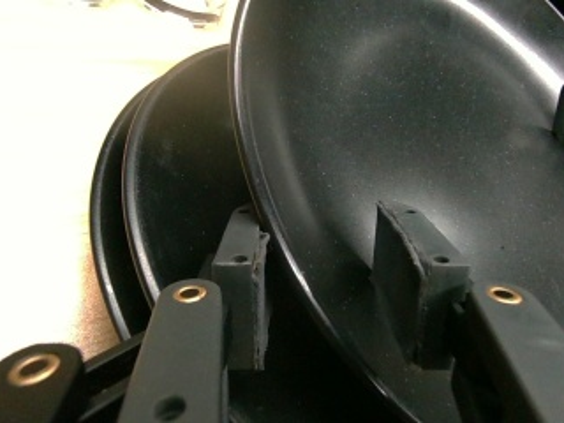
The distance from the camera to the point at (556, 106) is 0.20 m.
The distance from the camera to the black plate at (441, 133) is 0.17 m.
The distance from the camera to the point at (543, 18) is 0.21 m.
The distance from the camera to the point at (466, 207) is 0.16 m.
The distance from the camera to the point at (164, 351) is 0.05 m.
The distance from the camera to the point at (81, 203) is 0.13 m.
